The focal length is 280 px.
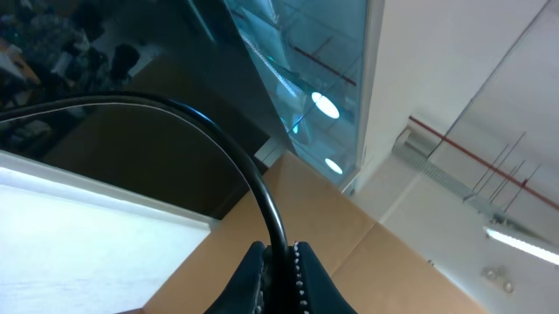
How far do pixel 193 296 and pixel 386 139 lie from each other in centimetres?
231.0

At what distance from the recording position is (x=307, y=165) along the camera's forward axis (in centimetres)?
106.1

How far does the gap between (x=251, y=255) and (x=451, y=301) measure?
1001 millimetres

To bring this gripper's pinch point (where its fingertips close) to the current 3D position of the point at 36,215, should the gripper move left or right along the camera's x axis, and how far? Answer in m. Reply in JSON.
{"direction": "left", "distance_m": 0.413}

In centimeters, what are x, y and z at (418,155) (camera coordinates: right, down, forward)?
(172.0, -2.1, 354.6)

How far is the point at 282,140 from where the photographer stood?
3.944 feet

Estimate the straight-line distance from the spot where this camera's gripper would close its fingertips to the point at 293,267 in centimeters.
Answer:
0.9

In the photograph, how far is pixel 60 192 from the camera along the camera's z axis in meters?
0.488

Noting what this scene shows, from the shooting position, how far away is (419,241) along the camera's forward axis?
132.98 inches

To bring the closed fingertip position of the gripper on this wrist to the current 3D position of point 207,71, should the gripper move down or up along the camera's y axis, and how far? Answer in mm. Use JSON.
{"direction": "up", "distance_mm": 269}

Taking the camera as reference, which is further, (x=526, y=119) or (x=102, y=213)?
(x=526, y=119)

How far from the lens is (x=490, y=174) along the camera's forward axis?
3.057 metres

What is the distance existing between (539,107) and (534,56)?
0.544 meters

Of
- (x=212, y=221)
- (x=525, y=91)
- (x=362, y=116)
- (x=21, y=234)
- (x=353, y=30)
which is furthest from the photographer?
(x=525, y=91)

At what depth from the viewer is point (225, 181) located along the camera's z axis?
40.29 inches

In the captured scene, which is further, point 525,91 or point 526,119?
point 526,119

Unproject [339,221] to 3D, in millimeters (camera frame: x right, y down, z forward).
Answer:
(197, 218, 970)

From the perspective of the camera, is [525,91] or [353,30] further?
[525,91]

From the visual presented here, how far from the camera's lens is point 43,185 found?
1.504ft

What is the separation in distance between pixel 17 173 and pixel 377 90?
1494mm

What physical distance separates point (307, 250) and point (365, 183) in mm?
3766

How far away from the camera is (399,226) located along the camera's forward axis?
11.368ft

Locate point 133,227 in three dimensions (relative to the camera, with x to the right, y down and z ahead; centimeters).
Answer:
(-36.3, 17.1, 68.9)

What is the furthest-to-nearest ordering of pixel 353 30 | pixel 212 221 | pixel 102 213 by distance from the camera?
pixel 353 30
pixel 212 221
pixel 102 213

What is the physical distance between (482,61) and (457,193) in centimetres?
192.9

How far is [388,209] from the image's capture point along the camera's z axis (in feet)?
11.613

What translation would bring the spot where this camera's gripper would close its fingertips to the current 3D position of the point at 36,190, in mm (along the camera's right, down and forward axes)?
(-394, 20, 357)
